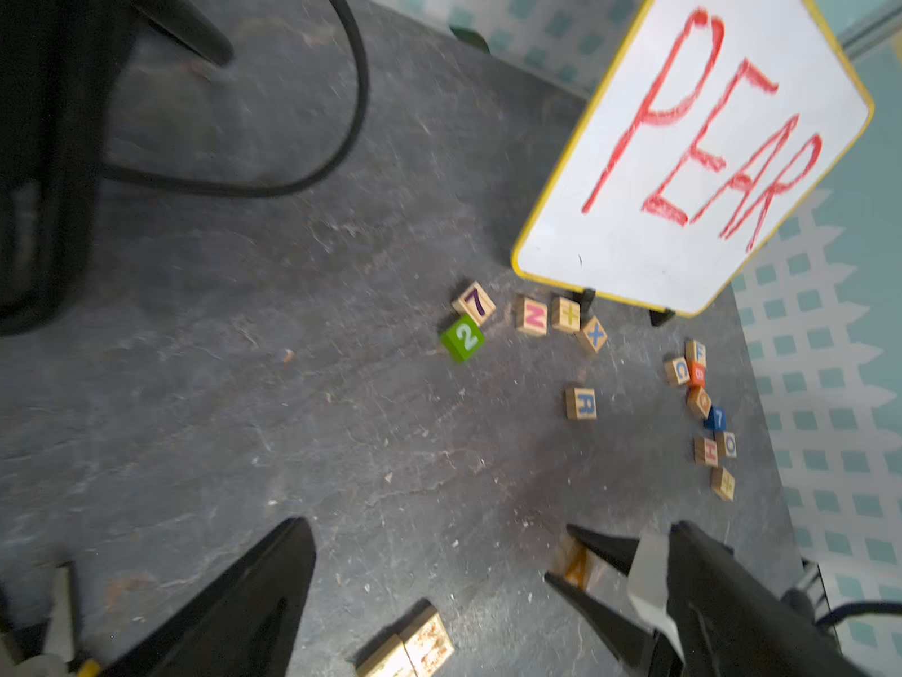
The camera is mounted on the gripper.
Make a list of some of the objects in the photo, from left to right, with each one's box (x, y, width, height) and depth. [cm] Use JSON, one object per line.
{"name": "wooden letter block", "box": [401, 606, 53, 71], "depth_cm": 26.4}
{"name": "green number block", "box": [441, 315, 44, 47], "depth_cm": 33.3}
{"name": "wooden letter block", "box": [452, 282, 44, 45], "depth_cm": 34.9}
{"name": "whiteboard with yellow border", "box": [512, 0, 361, 315], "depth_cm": 33.6}
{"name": "wooden letter block", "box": [516, 297, 31, 39], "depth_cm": 38.4}
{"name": "wooden letter block", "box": [550, 296, 31, 37], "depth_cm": 41.1}
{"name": "wooden letter block", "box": [566, 388, 31, 32], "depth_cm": 39.3}
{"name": "wooden letter block", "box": [576, 317, 32, 38], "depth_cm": 42.5}
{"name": "wooden letter block", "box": [665, 357, 25, 29], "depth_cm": 50.3}
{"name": "wooden letter block", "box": [686, 340, 20, 28], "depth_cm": 53.9}
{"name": "wooden letter block", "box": [687, 387, 24, 33], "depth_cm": 51.6}
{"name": "wooden letter block", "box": [687, 361, 19, 27], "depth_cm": 52.8}
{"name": "wooden letter block", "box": [695, 437, 23, 30], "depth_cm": 50.0}
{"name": "wooden letter block", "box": [704, 405, 22, 27], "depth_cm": 52.7}
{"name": "wooden letter block", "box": [711, 468, 24, 33], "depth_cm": 50.7}

